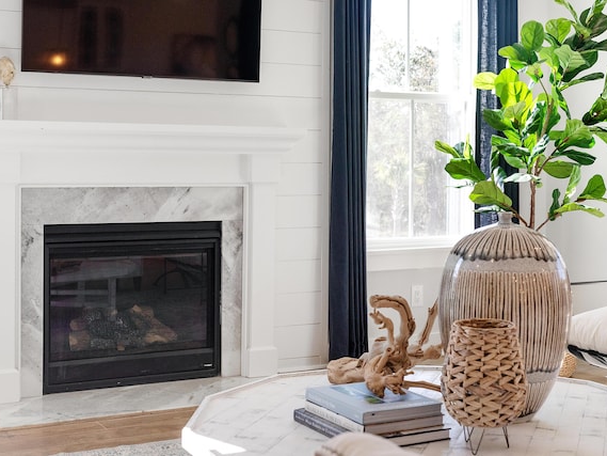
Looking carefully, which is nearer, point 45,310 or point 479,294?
point 479,294

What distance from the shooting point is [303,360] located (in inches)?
176

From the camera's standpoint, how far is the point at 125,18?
3.92 metres

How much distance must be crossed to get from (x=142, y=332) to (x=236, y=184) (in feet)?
2.62

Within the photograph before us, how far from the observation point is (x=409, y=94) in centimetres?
475

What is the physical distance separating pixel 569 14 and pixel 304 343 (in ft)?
7.77

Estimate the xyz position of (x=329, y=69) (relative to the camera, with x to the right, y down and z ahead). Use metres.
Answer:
(0.12, -0.76, 4.41)

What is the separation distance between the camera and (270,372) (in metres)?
4.29

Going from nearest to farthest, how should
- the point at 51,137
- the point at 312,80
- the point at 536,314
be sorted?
the point at 536,314, the point at 51,137, the point at 312,80

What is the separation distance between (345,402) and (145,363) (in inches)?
90.3

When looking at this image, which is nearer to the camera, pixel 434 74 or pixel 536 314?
pixel 536 314

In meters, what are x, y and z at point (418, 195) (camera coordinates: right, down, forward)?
(0.61, -0.17, 4.85)

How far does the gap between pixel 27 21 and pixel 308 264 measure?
1.70m

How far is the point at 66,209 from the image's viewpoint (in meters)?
3.90

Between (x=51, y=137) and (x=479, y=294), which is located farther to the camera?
(x=51, y=137)

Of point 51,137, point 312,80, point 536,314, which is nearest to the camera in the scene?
point 536,314

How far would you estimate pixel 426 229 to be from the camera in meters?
4.88

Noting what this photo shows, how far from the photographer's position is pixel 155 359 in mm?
4133

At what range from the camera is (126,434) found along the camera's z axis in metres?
3.36

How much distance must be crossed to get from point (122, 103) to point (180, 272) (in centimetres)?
81

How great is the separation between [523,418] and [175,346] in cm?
237

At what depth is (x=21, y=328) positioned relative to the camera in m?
3.83

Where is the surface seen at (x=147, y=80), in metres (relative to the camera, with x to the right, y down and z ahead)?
(-0.69, -0.65, 4.04)
